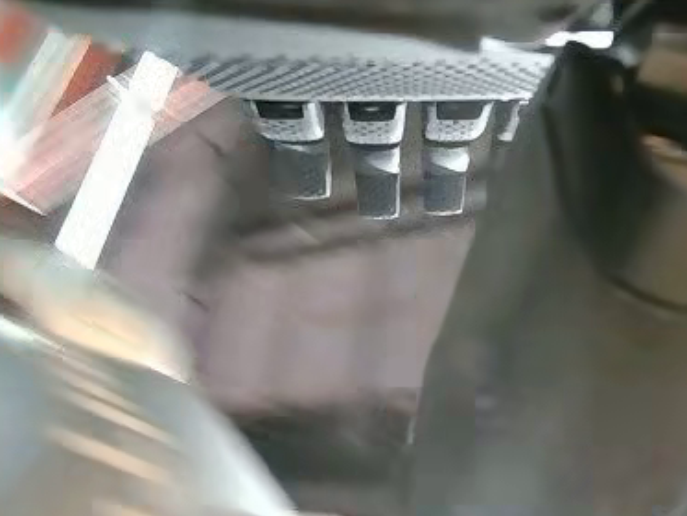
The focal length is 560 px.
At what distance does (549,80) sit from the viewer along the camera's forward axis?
0.060 meters

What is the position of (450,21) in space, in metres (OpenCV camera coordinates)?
(0.011, -0.025, 0.059)

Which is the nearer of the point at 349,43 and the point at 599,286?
the point at 599,286

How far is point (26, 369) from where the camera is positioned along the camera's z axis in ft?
0.793

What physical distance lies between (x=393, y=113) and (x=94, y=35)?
0.087 meters

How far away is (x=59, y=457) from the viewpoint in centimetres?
21.9

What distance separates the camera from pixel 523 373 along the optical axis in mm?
61

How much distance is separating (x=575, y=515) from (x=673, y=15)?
0.058m

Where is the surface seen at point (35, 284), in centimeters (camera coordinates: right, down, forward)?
(-13.3, 1.2, 27.5)

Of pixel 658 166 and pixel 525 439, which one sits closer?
pixel 658 166

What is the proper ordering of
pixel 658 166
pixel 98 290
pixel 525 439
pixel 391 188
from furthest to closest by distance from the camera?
pixel 98 290, pixel 391 188, pixel 525 439, pixel 658 166

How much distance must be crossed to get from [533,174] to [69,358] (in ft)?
0.798

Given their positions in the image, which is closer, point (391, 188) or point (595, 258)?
point (595, 258)

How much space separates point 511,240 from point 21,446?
208mm

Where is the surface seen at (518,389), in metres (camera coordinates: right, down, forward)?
(0.020, 0.015, 0.063)

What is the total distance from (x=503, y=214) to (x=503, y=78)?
34 mm

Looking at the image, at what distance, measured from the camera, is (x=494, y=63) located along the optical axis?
0.080 meters

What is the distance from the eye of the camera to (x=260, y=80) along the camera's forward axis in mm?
93

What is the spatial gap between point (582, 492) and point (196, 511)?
12.3cm

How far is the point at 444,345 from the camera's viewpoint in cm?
8.0

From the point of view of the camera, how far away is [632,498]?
0.206ft

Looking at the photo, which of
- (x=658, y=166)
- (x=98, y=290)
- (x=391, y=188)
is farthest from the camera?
(x=98, y=290)

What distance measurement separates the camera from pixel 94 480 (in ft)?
0.607
